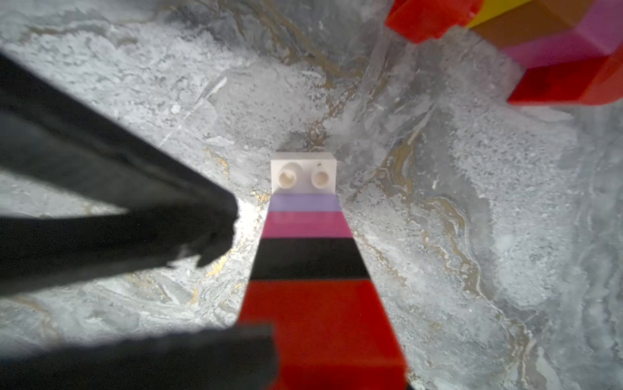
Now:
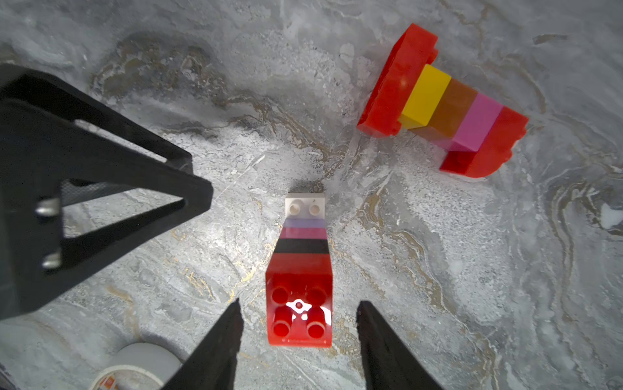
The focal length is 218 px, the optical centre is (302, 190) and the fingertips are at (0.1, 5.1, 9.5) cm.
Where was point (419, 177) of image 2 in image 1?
[474, 115]
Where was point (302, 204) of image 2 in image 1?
[299, 170]
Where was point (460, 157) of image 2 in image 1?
[556, 75]
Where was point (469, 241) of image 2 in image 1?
[528, 208]
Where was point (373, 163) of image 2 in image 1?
[407, 91]
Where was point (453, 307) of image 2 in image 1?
[490, 292]
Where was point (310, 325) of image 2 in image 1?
out of view
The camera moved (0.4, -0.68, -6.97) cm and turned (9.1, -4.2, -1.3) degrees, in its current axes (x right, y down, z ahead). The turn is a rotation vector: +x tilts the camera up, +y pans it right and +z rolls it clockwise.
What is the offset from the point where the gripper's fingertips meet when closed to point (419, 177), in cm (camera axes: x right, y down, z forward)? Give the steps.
Same point in image 1: (474, 115)
Lens distortion: small
Without the rotation = (474, 115) rotated by (-9.1, 4.2, 1.3) degrees = (495, 153)
Shift in x = 495 - 419 = 76 px
Pixels from centre = 495 - 302 = 193 px
Depth = (focal length * move right - pixels from centre * move ahead) / shift = (218 * 0.4 - 193 * (-6.97)) / 76 = (87.2 - (-1345.21)) / 76 = 1432.41 / 76 = 18.8 cm
Right of the camera = (x - centre x) * depth / focal length = (419 - 302) * 18.8 / 218 = 10.1 cm
Down from the camera = (y - centre y) * depth / focal length = (177 - 190) * 18.8 / 218 = -1.1 cm
Offset = (right, down, depth) - fingertips = (10.1, -1.1, 18.8) - (0.1, 5.1, 9.5) = (10.0, -6.2, 9.3) cm
Between the fingers? no
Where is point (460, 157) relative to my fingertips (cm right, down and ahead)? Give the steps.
Same point in image 1: (556, 75)
Lens distortion: small
Without the rotation = (556, 75) rotated by (-9.1, 4.2, 1.3) degrees = (579, 114)
Shift in x = 579 - 460 = 119 px
Pixels from centre = 579 - 302 = 277 px
Depth = (focal length * move right - pixels from centre * move ahead) / shift = (218 * 0.4 - 277 * (-6.97)) / 119 = (87.2 - (-1930.69)) / 119 = 2017.89 / 119 = 17.0 cm
Right of the camera ~ 12.4 cm
Down from the camera ~ -2.4 cm
Offset = (right, down, depth) - fingertips = (12.4, -2.4, 17.0) - (0.1, 5.1, 9.5) = (12.3, -7.5, 7.5) cm
Between the fingers? no
